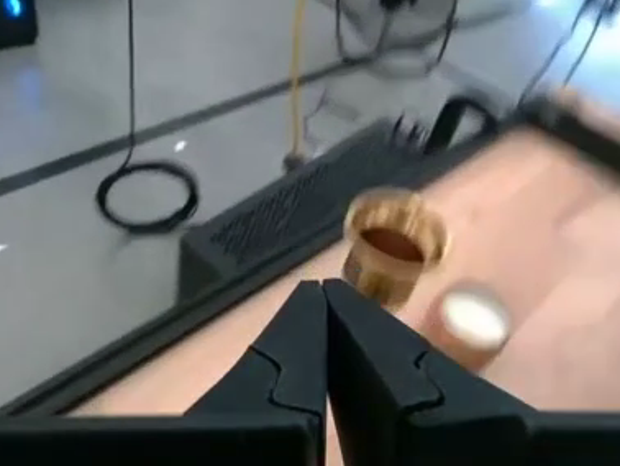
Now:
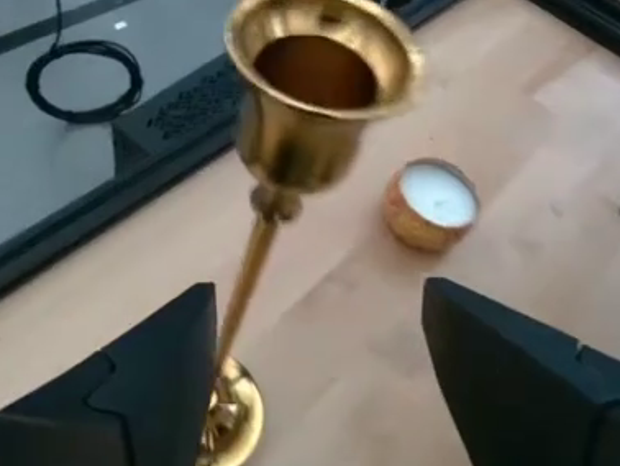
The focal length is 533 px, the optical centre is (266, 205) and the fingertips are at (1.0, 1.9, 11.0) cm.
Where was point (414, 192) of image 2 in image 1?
[453, 315]
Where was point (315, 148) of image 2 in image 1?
[387, 291]
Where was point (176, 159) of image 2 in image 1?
[246, 280]
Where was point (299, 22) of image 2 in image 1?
[382, 221]
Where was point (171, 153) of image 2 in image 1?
[243, 274]
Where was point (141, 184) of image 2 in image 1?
[215, 301]
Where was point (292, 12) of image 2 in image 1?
[379, 215]
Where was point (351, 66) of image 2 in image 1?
[408, 245]
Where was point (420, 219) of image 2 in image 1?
[457, 338]
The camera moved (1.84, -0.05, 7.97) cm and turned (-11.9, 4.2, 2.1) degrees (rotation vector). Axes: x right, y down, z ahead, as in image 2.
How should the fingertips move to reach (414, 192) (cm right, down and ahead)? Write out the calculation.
Match in image 1: (453, 315)
Lens distortion: small
With the camera's turn undone = (453, 315) rotated by (11.9, -4.2, -2.1) degrees = (409, 196)
Disparity in x = 409 − 414 = -5 px, too small to triangulate
Depth ≈ 35.3 cm
Right of the camera = (x − centre x) × depth ÷ focal length = (414 − 266) × 35.3 ÷ 533 = 9.8 cm
Down from the camera = (y − centre y) × depth ÷ focal length = (192 − 205) × 35.3 ÷ 533 = -0.9 cm
From the fingertips = (right, down, depth) − fingertips = (9.8, -0.9, 35.3) − (1.0, 1.9, 11.0) = (8.8, -2.8, 24.3) cm
Would the fingertips close on that exact spot? no
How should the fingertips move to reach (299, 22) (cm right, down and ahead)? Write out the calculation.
Match in image 1: (382, 221)
Lens distortion: small
With the camera's turn undone = (382, 221) rotated by (11.9, -4.2, -2.1) degrees = (342, 106)
Disparity in y = 106 − 22 = 84 px
Pixels from centre = 106 − 205 = -99 px
Depth = (focal length × move down − pixels from centre × move ahead) ÷ disparity = (533 × (-0.05) − (-99) × 7.97) ÷ 84 = (-26.65 − (-789.03)) ÷ 84 = 762.38 ÷ 84 = 9.1 cm
Right of the camera = (x − centre x) × depth ÷ focal length = (299 − 266) × 9.1 ÷ 533 = 0.6 cm
Down from the camera = (y − centre y) × depth ÷ focal length = (22 − 205) × 9.1 ÷ 533 = -3.1 cm
From the fingertips = (right, down, depth) − fingertips = (0.6, -3.1, 9.1) − (1.0, 1.9, 11.0) = (-0.4, -5.0, -1.9) cm
Would the fingertips close on that exact spot? no
